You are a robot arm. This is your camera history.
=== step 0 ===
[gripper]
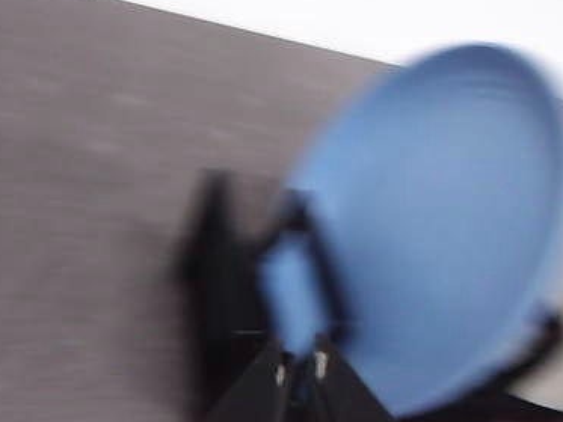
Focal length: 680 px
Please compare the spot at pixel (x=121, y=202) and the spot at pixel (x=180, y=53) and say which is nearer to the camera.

the spot at pixel (x=121, y=202)

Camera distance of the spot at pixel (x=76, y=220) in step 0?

approx. 427 millimetres

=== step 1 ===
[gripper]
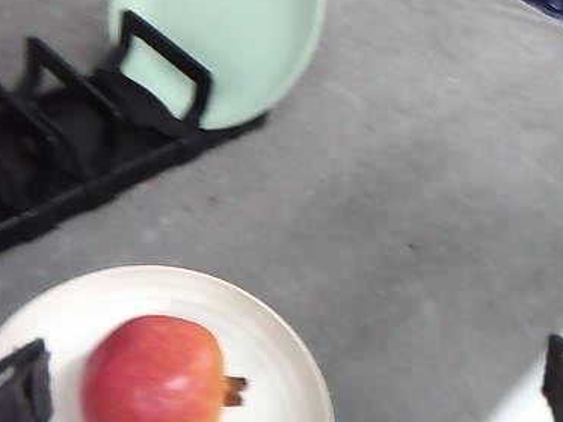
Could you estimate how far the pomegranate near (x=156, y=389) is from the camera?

approx. 341 millimetres

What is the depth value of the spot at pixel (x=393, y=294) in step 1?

approx. 524 millimetres

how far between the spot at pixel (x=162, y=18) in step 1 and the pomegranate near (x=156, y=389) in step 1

approx. 375 millimetres

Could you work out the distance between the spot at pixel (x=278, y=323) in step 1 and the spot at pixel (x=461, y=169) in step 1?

approx. 291 millimetres

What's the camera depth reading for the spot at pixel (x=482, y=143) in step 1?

approx. 691 millimetres

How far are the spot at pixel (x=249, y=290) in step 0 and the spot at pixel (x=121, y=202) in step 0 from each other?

approx. 172 millimetres

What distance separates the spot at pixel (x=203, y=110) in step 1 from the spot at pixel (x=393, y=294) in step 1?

approx. 209 millimetres

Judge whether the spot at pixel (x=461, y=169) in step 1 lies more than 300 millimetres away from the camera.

yes

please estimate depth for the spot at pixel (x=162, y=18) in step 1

approx. 608 millimetres

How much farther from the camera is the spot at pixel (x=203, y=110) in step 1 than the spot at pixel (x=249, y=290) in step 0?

237 millimetres

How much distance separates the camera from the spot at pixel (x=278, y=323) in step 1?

approx. 451 millimetres

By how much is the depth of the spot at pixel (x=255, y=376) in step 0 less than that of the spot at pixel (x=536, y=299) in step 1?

448 millimetres

